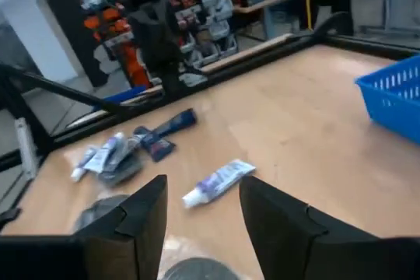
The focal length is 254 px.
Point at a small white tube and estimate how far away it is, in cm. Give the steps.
Pixel: (217, 183)
Opposite edges: (184, 206), (247, 162)
Size in pixels = sqrt((247 - 184)^2 + (206 - 162)^2) = 77 px
Physical size ≈ 9.8 cm
Distance = focal length * physical size / size in pixels = 254 * 9.8 / 77 = 32.3 cm
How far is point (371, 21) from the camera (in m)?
2.378
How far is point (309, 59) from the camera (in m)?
0.549
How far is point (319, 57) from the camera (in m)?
0.540
